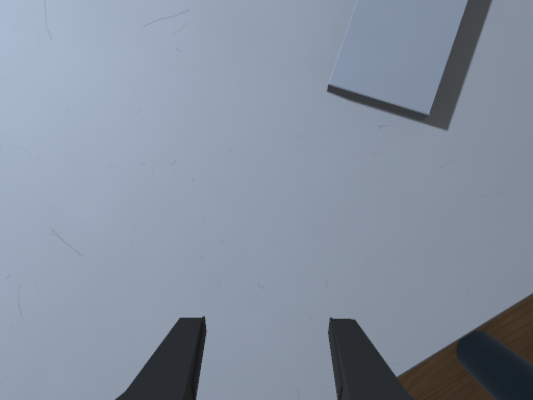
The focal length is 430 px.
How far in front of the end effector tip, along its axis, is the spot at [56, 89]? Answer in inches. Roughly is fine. About 11in
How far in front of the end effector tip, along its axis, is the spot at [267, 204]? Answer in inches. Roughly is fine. About 8in
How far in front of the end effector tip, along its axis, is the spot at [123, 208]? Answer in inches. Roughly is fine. About 8in
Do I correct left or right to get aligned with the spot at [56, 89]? Left
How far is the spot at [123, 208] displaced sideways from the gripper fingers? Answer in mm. 121mm left
